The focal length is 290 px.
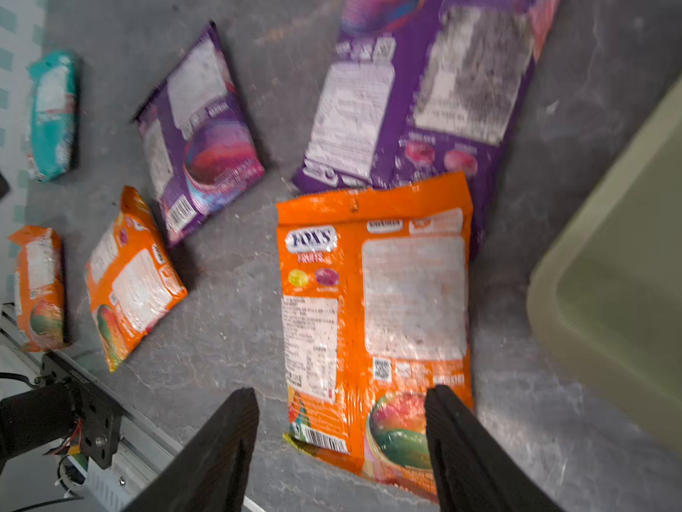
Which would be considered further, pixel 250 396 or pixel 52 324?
pixel 52 324

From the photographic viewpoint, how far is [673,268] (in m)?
0.127

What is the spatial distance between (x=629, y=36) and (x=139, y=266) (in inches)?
15.57

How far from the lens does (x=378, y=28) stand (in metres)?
0.174

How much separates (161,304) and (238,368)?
10.2 centimetres

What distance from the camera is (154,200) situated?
0.321 meters

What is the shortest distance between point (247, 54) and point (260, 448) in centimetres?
32.5

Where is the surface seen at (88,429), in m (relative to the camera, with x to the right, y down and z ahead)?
(-0.306, 0.196, 0.352)

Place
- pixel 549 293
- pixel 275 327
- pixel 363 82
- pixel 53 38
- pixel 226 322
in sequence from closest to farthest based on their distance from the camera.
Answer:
pixel 549 293
pixel 363 82
pixel 275 327
pixel 226 322
pixel 53 38

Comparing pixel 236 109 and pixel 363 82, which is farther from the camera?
pixel 236 109

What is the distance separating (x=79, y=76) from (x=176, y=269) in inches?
13.51

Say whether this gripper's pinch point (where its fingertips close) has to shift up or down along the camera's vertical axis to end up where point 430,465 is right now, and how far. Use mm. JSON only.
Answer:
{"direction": "down", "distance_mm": 60}

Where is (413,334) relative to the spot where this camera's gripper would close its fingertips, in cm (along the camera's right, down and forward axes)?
(4.1, -0.7, 6.8)

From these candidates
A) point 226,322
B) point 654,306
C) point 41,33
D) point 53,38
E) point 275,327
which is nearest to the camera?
point 654,306

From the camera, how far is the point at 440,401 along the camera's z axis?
0.085 metres

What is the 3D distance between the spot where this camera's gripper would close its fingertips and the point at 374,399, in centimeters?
8.6

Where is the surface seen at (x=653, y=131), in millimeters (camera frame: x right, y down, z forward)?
(86, -32, 78)

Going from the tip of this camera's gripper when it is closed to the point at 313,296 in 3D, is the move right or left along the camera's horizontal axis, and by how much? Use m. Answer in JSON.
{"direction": "left", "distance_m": 0.020}

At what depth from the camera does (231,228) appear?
0.266m

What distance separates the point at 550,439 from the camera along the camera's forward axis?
15.6 centimetres

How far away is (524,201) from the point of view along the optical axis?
6.43 inches

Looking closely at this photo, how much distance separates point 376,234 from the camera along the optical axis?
0.589 feet

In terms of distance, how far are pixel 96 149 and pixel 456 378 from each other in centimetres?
48.9

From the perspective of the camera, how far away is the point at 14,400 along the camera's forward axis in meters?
0.326

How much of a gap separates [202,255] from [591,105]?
31.0 cm

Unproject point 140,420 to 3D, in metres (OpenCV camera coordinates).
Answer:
(-0.224, 0.170, 0.323)

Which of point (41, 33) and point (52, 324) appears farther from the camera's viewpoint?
point (41, 33)
